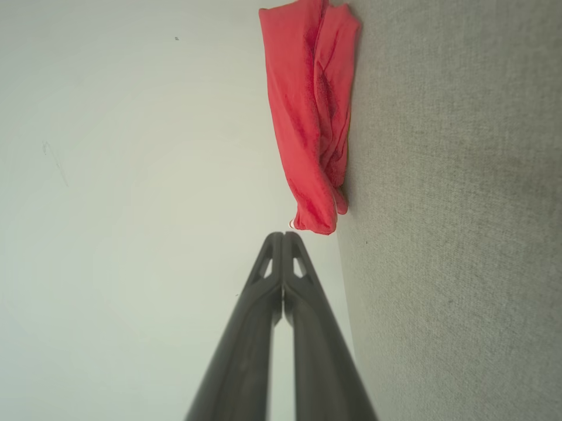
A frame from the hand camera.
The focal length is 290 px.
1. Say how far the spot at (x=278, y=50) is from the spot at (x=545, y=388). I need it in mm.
289 millimetres
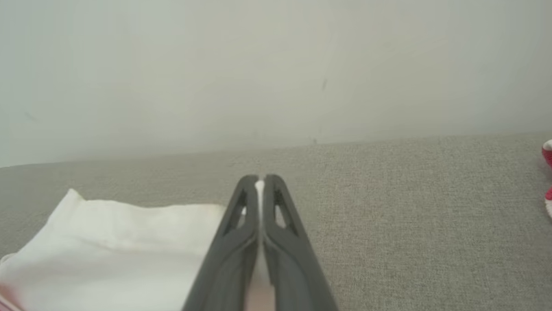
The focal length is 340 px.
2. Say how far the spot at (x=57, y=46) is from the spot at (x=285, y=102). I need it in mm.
360 millimetres
